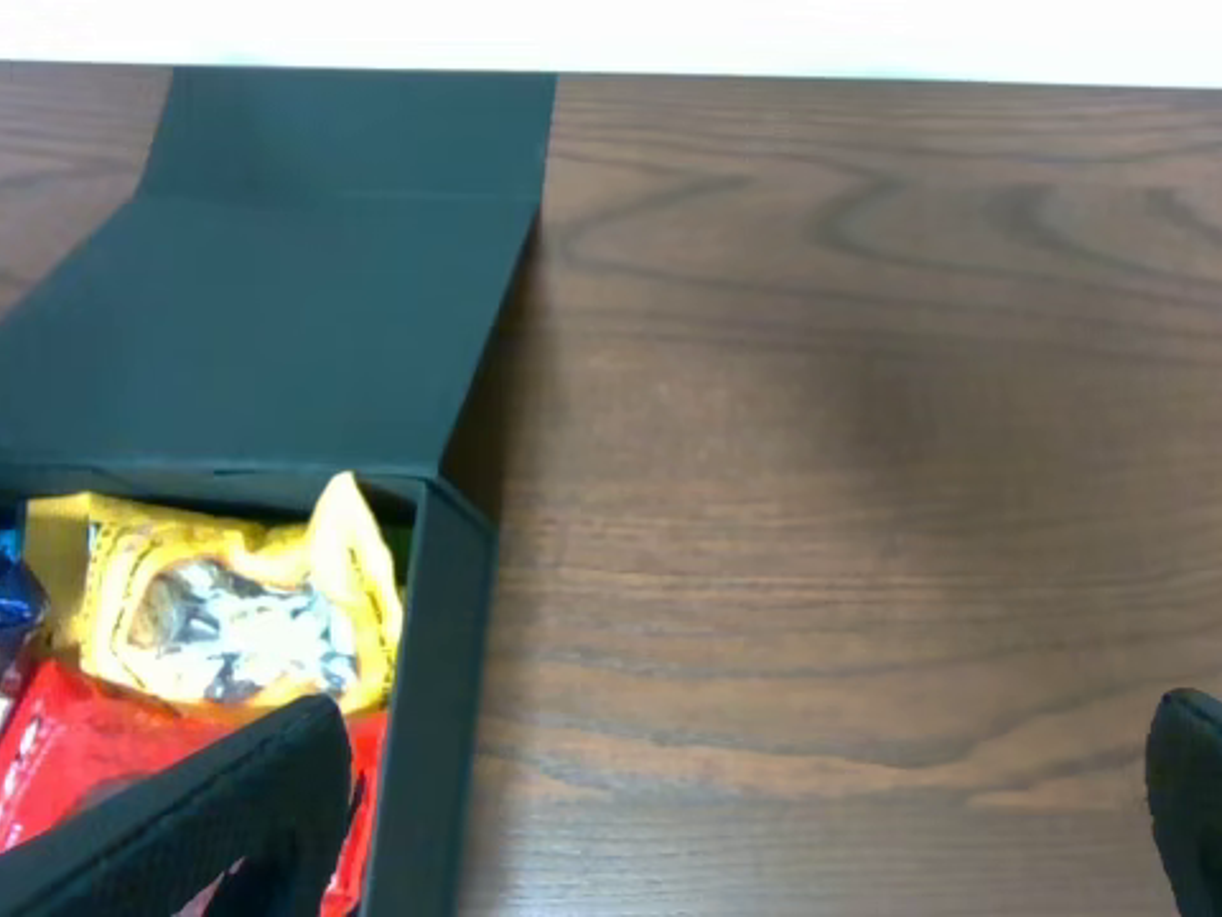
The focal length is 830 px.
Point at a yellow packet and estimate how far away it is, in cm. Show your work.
Position in the image: (230, 615)
Opposite edges: (207, 515), (222, 713)
Apparent span = √((222 - 207)² + (713 - 515)²) = 199 px
Real span ≈ 7.0 cm
Depth = focal length × real span / apparent span = 830 × 7.0 / 199 = 29.2 cm
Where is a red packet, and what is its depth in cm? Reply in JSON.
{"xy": [90, 737], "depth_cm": 26.2}
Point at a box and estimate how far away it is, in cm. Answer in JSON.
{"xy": [238, 355], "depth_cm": 31.5}
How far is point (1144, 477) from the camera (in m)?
0.364
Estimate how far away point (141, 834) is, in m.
0.067
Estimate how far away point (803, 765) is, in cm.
32.6
